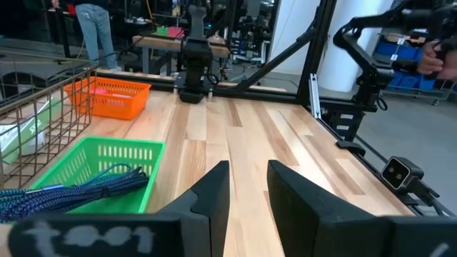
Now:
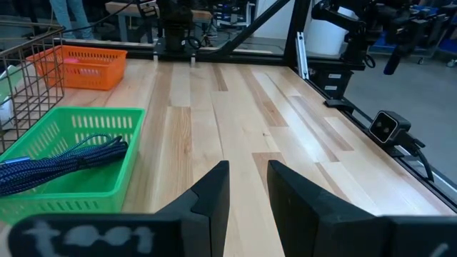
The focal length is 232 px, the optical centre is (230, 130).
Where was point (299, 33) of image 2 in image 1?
[312, 74]
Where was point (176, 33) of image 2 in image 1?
[196, 69]
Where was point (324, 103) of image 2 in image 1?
[336, 144]
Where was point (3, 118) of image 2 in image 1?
[38, 143]
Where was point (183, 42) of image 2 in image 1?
[202, 78]
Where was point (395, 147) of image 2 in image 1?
[409, 194]
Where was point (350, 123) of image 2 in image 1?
[362, 166]
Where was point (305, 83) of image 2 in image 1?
[317, 123]
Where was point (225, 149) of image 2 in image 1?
[237, 185]
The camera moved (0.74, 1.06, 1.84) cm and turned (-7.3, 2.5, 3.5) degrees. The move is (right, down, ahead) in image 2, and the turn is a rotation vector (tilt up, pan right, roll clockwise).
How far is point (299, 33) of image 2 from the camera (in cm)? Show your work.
In image 1: (312, 74)
Lens distortion: small
With the camera's turn undone = (312, 74) rotated by (7.3, -2.5, -3.5) degrees = (299, 38)
Shift in y = 38 - 33 = 5 px, too small to triangulate
Estimated depth ≈ 70.7 cm
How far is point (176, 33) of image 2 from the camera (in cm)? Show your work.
In image 1: (196, 69)
Lens distortion: small
With the camera's turn undone = (196, 69) rotated by (7.3, -2.5, -3.5) degrees = (179, 38)
Shift in y = 38 - 33 = 5 px, too small to triangulate
Estimated depth ≈ 64.8 cm
